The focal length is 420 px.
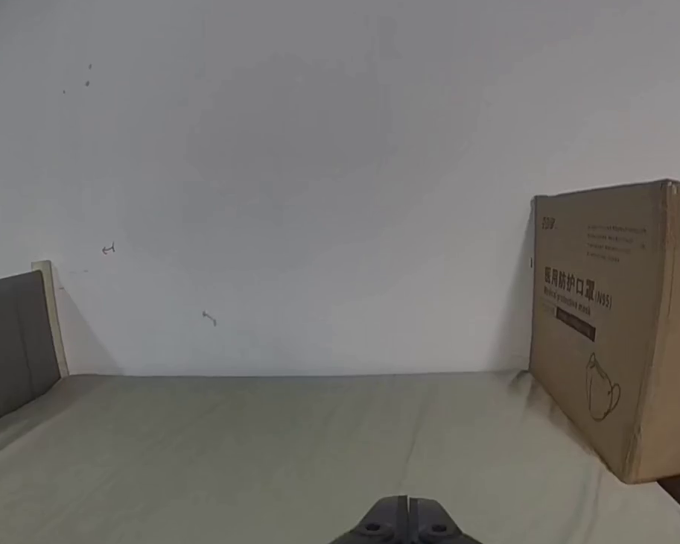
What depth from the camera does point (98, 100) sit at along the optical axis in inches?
46.00

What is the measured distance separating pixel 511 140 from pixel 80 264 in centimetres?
134.9

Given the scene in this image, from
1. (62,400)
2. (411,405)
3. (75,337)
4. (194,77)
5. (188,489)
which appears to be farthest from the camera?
(75,337)

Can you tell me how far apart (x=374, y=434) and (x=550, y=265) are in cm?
59.6

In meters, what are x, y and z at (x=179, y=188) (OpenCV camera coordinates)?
(-0.467, -0.247, 1.173)

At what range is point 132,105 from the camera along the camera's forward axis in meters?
1.16

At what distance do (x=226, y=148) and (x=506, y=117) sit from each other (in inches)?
30.39

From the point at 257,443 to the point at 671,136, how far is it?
1415mm

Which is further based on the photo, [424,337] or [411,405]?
[424,337]

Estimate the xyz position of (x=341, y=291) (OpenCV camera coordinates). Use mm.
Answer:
(4, 53, 1160)

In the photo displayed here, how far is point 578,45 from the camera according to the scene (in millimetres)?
1000

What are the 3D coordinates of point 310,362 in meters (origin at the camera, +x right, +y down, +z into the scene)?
(-0.088, 0.256, 1.190)

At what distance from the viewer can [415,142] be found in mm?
1095

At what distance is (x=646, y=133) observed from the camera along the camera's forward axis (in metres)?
1.01

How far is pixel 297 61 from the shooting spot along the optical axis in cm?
110.0

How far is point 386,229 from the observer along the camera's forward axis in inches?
44.48

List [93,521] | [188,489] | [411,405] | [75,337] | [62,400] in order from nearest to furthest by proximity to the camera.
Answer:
[93,521], [188,489], [411,405], [62,400], [75,337]

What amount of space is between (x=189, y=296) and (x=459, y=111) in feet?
3.01

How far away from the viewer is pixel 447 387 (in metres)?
1.00

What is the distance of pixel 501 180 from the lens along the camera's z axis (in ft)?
3.55

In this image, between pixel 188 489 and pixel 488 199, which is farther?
pixel 488 199

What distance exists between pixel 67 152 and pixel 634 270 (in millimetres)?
1553

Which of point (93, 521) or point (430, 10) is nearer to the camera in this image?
point (93, 521)
